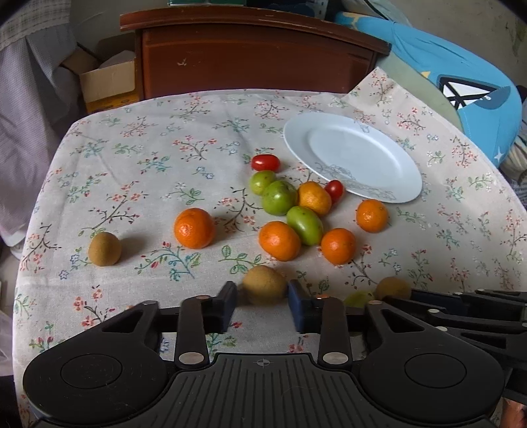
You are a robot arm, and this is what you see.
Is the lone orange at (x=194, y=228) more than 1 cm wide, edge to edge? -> yes
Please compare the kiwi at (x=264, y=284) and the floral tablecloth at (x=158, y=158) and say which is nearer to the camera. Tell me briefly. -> The kiwi is in front.
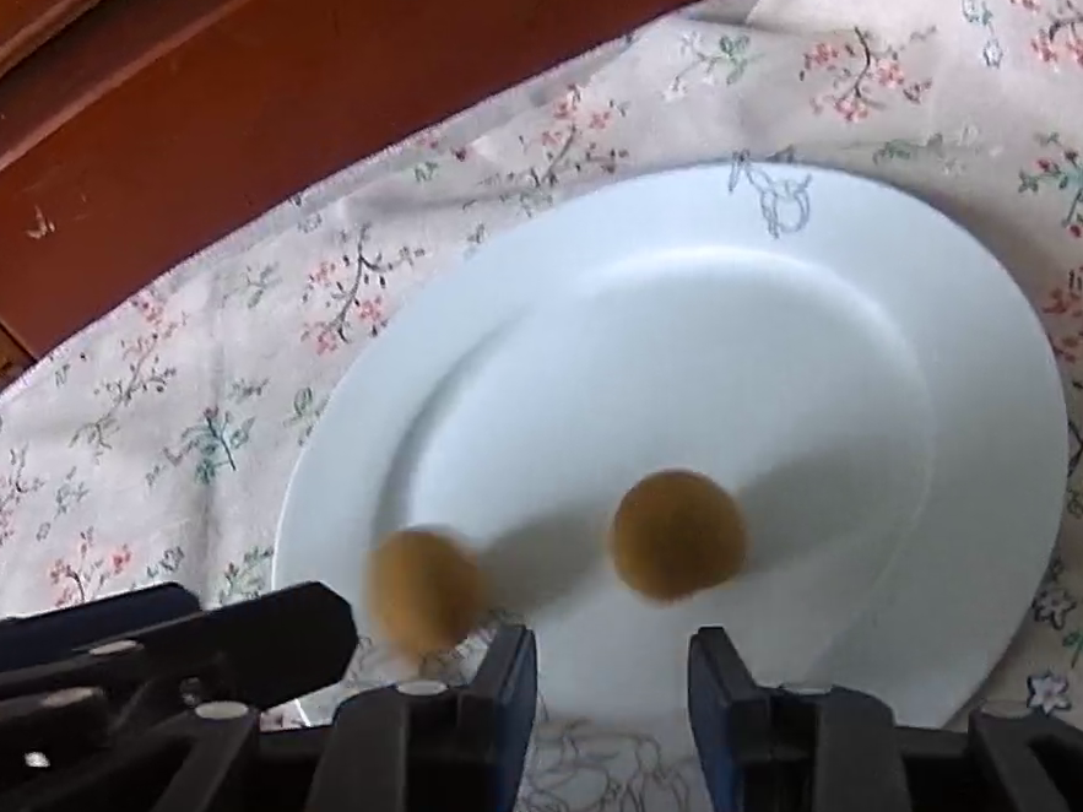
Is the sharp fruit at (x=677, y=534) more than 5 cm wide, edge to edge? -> no
